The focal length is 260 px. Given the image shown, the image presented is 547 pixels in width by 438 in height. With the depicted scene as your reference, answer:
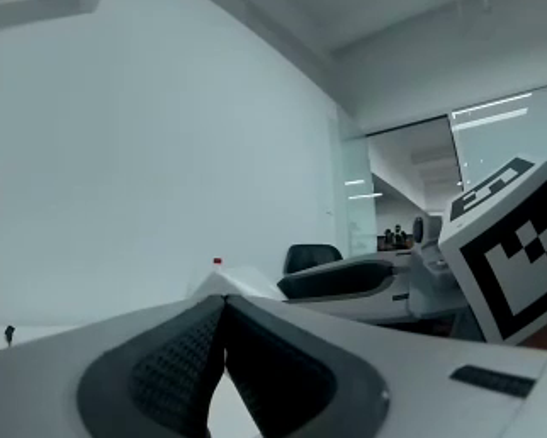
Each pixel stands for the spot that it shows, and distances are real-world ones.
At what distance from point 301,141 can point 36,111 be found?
1.529m

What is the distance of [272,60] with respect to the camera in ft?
5.059

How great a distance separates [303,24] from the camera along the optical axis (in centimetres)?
221.2

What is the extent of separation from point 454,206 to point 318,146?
1.868 metres

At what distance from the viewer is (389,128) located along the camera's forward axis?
2.517m

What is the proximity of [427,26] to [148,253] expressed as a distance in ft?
10.883

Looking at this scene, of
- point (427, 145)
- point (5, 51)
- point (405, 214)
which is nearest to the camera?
point (5, 51)

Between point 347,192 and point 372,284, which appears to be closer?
point 372,284

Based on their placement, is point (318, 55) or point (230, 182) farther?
point (318, 55)

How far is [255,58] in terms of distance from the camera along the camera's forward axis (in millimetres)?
1392

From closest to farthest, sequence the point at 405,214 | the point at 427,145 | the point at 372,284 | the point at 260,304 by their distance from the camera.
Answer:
the point at 260,304
the point at 372,284
the point at 427,145
the point at 405,214

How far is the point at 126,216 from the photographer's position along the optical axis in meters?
0.780

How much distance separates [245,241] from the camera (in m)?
1.243

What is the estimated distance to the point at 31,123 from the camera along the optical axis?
1.696ft

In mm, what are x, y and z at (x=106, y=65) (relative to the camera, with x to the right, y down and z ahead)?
(-594, -547, 691)

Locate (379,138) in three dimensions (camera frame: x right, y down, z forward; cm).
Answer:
(127.6, -90.9, 290.4)

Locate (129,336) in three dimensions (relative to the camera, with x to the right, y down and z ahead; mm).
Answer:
(-41, 37, 68)

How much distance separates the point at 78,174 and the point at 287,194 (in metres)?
1.139

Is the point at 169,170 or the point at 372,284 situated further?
the point at 169,170

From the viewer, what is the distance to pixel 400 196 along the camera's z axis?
12.314 ft

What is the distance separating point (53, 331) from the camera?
53.4 centimetres

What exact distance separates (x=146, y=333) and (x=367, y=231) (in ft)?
8.475

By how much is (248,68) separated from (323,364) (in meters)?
1.573
